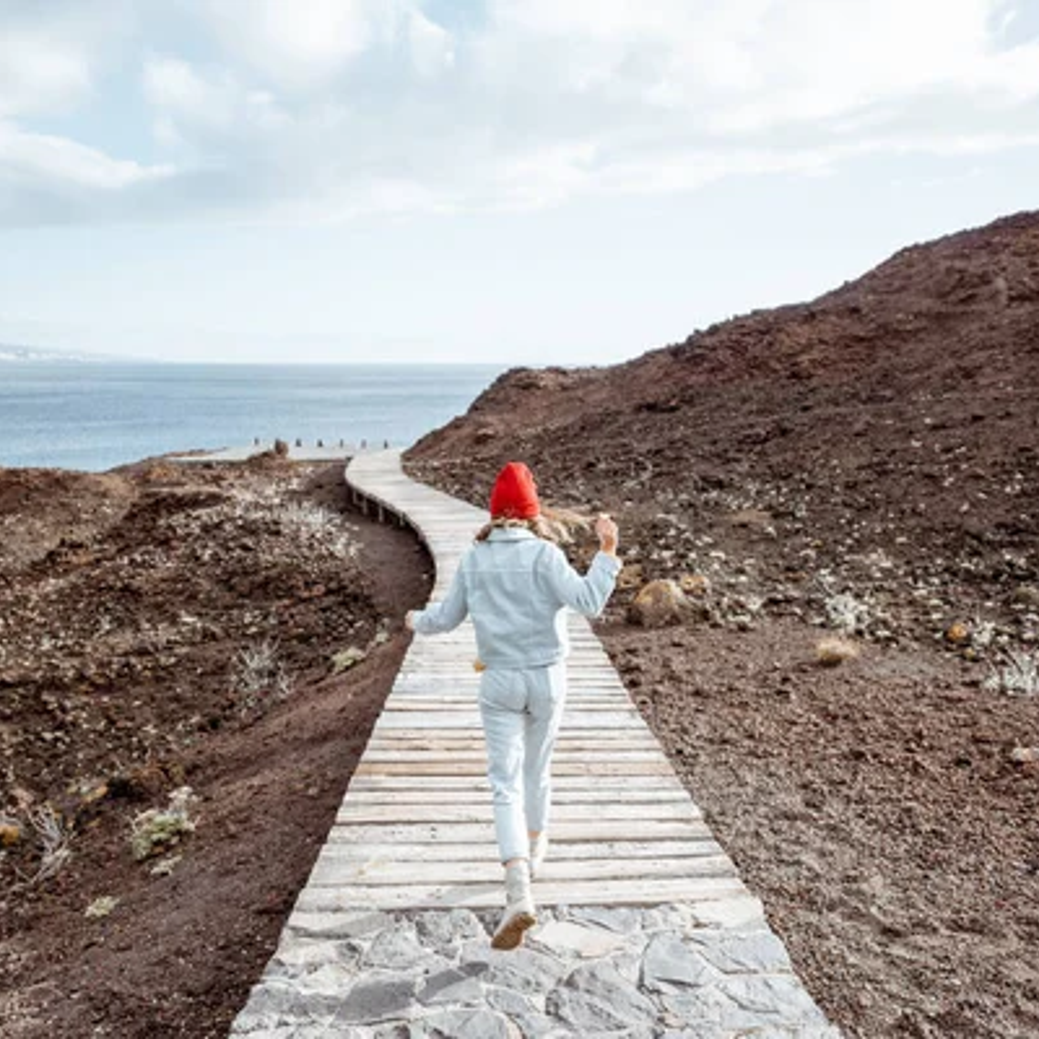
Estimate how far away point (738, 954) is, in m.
3.688
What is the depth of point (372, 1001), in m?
3.414
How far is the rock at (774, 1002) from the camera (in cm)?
343.2
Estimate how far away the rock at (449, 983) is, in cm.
350.8
